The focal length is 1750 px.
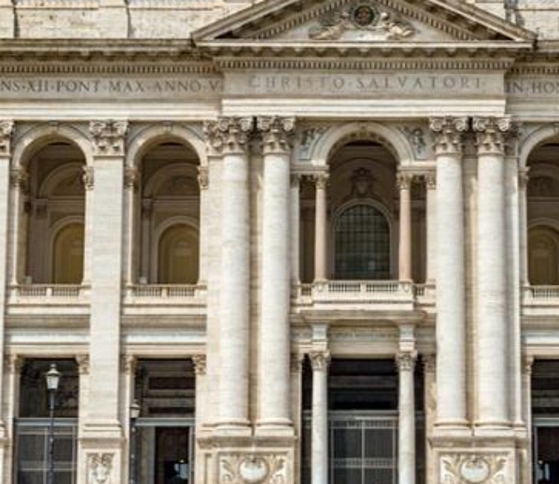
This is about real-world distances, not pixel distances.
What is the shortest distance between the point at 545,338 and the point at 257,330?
10.6 meters

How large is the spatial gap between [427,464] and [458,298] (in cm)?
620

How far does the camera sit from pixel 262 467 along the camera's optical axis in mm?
62565

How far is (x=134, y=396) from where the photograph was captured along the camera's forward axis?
6565 centimetres

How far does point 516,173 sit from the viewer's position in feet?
213

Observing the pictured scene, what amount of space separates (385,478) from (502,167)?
480 inches

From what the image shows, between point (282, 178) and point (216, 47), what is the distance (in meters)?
5.38

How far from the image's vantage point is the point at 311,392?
6447cm

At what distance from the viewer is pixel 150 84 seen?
65.9 meters

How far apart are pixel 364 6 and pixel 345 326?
11.8 metres

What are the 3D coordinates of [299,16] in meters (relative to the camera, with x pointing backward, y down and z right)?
(-64.55, -8.34, 0.74)

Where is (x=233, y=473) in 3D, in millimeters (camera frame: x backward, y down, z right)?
(-62588, 8226, -1632)

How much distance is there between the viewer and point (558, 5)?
217ft

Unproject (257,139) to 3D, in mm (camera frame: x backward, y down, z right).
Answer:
(-64954, -3800, -800)

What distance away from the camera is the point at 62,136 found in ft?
217

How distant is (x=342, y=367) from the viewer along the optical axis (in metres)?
66.0

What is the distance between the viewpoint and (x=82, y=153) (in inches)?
2693

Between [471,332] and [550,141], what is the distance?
8.12m
